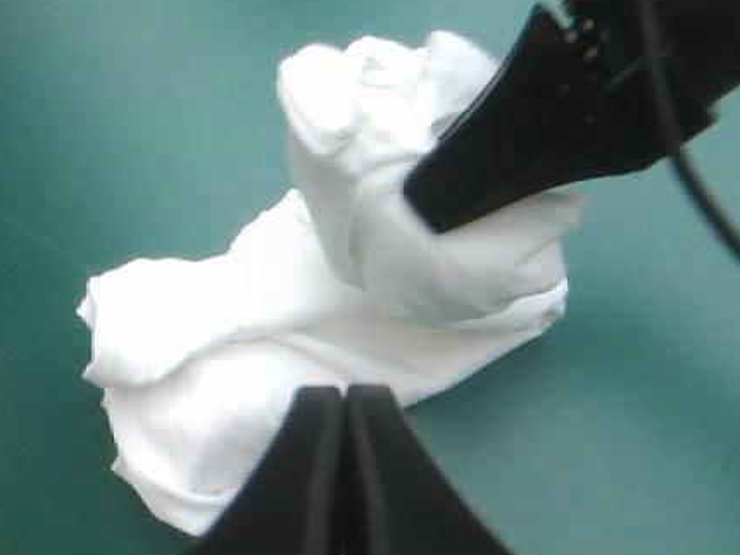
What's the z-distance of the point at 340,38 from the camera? 48.9 cm
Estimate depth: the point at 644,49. 23.6 cm
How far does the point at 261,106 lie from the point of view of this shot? 47.4 cm
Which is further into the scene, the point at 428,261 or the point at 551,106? the point at 428,261
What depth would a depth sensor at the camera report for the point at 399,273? 31.4 cm
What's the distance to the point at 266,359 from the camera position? 39.9 cm
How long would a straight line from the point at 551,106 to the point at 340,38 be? 25.7 cm
